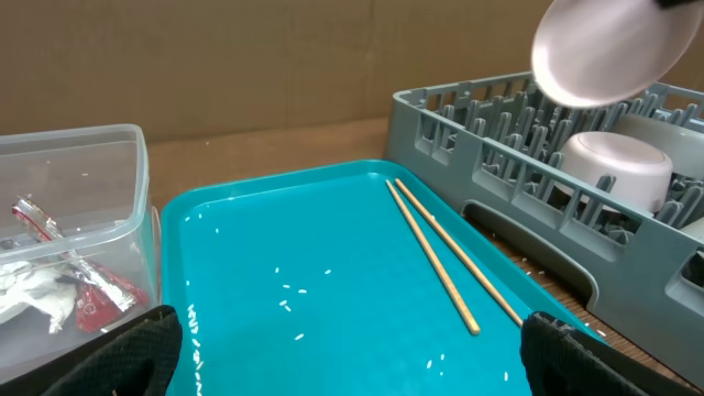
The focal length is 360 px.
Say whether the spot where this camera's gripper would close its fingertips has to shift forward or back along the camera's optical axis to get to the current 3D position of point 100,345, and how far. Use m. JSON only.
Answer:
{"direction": "back", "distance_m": 0.027}

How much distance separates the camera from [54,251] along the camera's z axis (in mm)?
195

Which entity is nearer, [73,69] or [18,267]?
[18,267]

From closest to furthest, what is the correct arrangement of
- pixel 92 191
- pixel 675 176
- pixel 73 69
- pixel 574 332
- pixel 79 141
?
pixel 574 332 < pixel 79 141 < pixel 92 191 < pixel 675 176 < pixel 73 69

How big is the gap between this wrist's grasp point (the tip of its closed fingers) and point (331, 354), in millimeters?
189

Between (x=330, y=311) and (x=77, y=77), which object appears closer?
(x=330, y=311)

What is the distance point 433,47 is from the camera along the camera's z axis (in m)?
0.651

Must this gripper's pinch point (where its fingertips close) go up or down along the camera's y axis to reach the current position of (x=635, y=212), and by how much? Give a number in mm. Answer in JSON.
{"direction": "up", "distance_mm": 23}

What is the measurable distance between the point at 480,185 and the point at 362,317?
198 mm

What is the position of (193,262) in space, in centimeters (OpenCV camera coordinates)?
(-15.1, 5.9, 33.5)

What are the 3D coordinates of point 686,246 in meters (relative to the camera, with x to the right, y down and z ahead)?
(0.236, 0.034, 0.250)

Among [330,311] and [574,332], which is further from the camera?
[330,311]

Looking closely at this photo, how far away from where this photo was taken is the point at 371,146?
57.8 cm

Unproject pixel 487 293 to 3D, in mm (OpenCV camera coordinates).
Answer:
(122, 85, 324)

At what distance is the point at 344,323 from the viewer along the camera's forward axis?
28.8 centimetres

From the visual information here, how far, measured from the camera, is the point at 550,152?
0.494 meters

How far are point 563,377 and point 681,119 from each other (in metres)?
0.633

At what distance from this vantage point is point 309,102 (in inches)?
24.22

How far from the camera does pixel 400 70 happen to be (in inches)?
25.62

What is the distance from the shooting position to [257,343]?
0.882 feet

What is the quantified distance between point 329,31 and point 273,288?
42.8 cm

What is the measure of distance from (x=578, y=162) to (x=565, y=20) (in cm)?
16.3

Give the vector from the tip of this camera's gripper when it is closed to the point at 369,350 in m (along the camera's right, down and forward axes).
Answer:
(0.013, 0.081, 0.174)

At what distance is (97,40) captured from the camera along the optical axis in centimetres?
46.0

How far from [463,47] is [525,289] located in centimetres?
51.4

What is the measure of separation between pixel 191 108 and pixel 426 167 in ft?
1.206

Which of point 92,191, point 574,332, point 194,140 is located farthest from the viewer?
point 194,140
